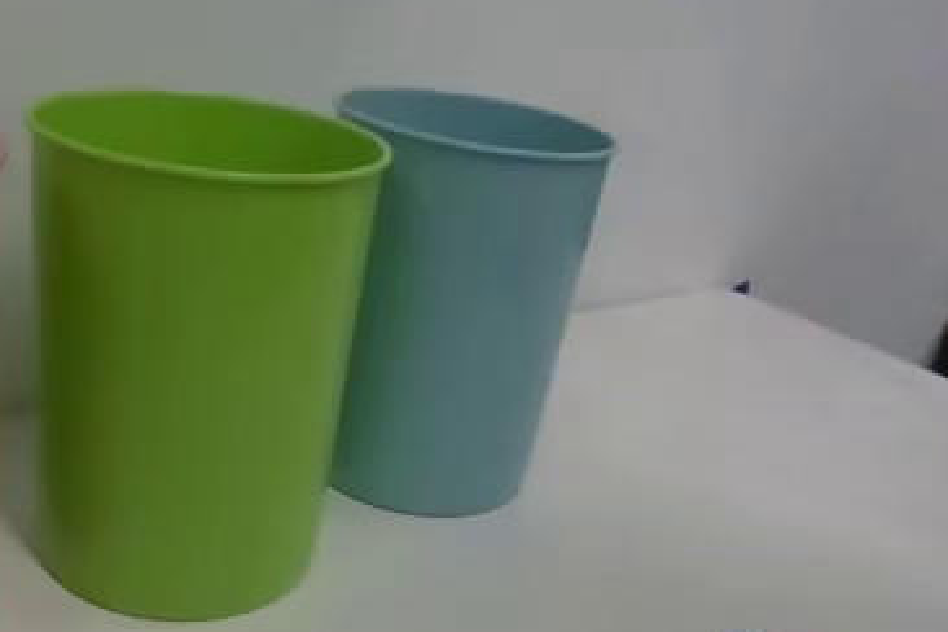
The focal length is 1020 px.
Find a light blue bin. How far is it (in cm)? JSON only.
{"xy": [480, 239], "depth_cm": 52.0}
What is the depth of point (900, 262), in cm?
113.9
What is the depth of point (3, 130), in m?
0.545
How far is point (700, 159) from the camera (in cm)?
88.9
